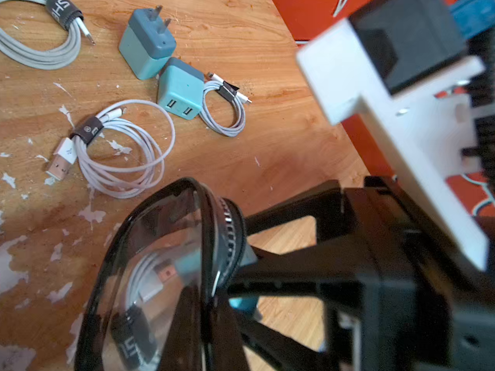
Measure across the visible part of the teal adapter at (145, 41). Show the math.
Physical size ≈ 5.1 cm
Opposite edges: (123, 57), (167, 27)
Size in the image = sqrt((167 - 123)^2 + (57 - 27)^2) = 53 px
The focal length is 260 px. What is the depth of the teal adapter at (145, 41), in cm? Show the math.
Distance = focal length * physical size / size in the image = 260 * 5.1 / 53 = 25.0 cm
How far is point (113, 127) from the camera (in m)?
0.212
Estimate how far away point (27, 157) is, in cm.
17.1
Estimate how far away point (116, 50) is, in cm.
25.3
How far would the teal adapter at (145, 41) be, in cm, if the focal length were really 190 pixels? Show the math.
Distance = focal length * physical size / size in the image = 190 * 5.1 / 53 = 18.3 cm
